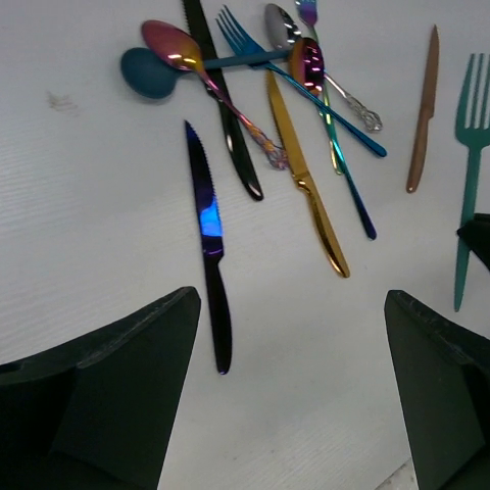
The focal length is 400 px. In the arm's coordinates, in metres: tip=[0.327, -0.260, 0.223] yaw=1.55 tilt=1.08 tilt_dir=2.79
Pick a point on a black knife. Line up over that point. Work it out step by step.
Black knife: pixel (202, 183)
Where the gripper would land: (169, 293)
Gap right in the image ≈ 0.022 m
Gap up in the image ≈ 0.091 m
Image right, in the arm's axes = (cos(yaw), sin(yaw)) = (cos(1.55), sin(1.55)) = (0.021, 1.000)
Image up, in the arm's axes = (-sin(yaw), cos(yaw)) = (-1.000, 0.021)
Move = gap right * image right + gap up * image up = 0.022 * (0.021, 1.000) + 0.091 * (-1.000, 0.021) = (-0.091, 0.024) m
Goal = tip + move = (0.327, -0.260) + (-0.091, 0.024) = (0.236, -0.236) m
Length of the move = sqrt((-0.091)^2 + 0.024^2) = 0.094 m
Lined up to begin with (within 0.02 m)? 0.094 >= 0.02, so no
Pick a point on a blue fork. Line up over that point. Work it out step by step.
Blue fork: pixel (243, 45)
Where the gripper would land: (169, 293)
Gap right in the image ≈ 0.051 m
Gap up in the image ≈ 0.221 m
Image right, in the arm's axes = (cos(yaw), sin(yaw)) = (cos(1.55), sin(1.55)) = (0.021, 1.000)
Image up, in the arm's axes = (-sin(yaw), cos(yaw)) = (-1.000, 0.021)
Move = gap right * image right + gap up * image up = 0.051 * (0.021, 1.000) + 0.221 * (-1.000, 0.021) = (-0.220, 0.056) m
Goal = tip + move = (0.327, -0.260) + (-0.220, 0.056) = (0.107, -0.204) m
Length of the move = sqrt((-0.220)^2 + 0.056^2) = 0.227 m
Lined up to begin with (within 0.02 m)? 0.227 >= 0.02, so no
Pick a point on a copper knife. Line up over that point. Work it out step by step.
Copper knife: pixel (427, 109)
Where the gripper would land: (169, 293)
Gap right in the image ≈ 0.281 m
Gap up in the image ≈ 0.216 m
Image right, in the arm's axes = (cos(yaw), sin(yaw)) = (cos(1.55), sin(1.55)) = (0.021, 1.000)
Image up, in the arm's axes = (-sin(yaw), cos(yaw)) = (-1.000, 0.021)
Move = gap right * image right + gap up * image up = 0.281 * (0.021, 1.000) + 0.216 * (-1.000, 0.021) = (-0.210, 0.286) m
Goal = tip + move = (0.327, -0.260) + (-0.210, 0.286) = (0.117, 0.026) m
Length of the move = sqrt((-0.210)^2 + 0.286^2) = 0.355 m
Lined up to begin with (within 0.02 m)? 0.355 >= 0.02, so no
